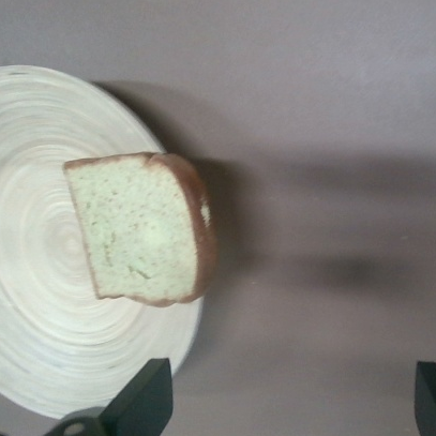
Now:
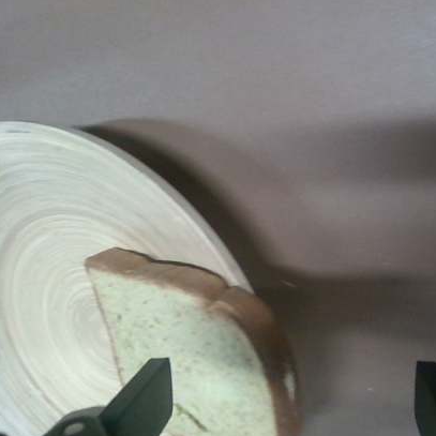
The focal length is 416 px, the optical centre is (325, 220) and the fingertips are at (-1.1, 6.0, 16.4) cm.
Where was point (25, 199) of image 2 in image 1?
[15, 133]
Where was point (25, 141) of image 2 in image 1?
[21, 82]
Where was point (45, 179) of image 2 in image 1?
[33, 114]
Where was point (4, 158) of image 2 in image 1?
[4, 97]
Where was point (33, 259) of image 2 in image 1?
[17, 186]
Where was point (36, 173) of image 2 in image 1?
[27, 109]
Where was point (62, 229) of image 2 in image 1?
[43, 158]
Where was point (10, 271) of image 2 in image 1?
out of view
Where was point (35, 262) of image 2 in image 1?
[18, 188]
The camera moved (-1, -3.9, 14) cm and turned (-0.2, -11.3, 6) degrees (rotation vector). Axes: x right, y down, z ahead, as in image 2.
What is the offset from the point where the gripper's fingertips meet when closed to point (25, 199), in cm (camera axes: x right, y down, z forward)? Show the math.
In image 1: (15, 133)
Lens distortion: small
Corrected for the turn = (15, 133) rotated by (0.2, 11.3, -6) degrees = (121, 167)
Parallax in x = 121 − 25 = 96 px
Pixels from centre = 121 − 325 = -204 px
Depth = (focal length × move right − pixels from centre × move ahead) / parallax = (416 × (-1) − (-204) × 14) / 96 = (-416 − (-2856)) / 96 = 2440 / 96 = 25.4 cm
Right of the camera ≈ -18.6 cm
Down from the camera ≈ -1.3 cm
Offset = (right, down, depth) − fingertips = (-18.6, -1.3, 25.4) − (-1.1, 6.0, 16.4) = (-17.5, -7.3, 9.0) cm
If I closed now, would that point be between the fingertips? no
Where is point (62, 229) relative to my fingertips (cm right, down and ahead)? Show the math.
In image 1: (43, 158)
Lens distortion: small
Corrected for the turn = (43, 158) rotated by (0.2, 11.3, -6) degrees = (145, 186)
Parallax in x = 145 − 62 = 83 px
Pixels from centre = 145 − 325 = -180 px
Depth = (focal length × move right − pixels from centre × move ahead) / parallax = (416 × (-1) − (-180) × 14) / 83 = (-416 − (-2520)) / 83 = 2104 / 83 = 25.3 cm
Right of the camera ≈ -16.2 cm
Down from the camera ≈ 0.6 cm
Offset = (right, down, depth) − fingertips = (-16.2, 0.6, 25.3) − (-1.1, 6.0, 16.4) = (-15.1, -5.4, 8.9) cm
If I closed now, would that point be between the fingertips? no
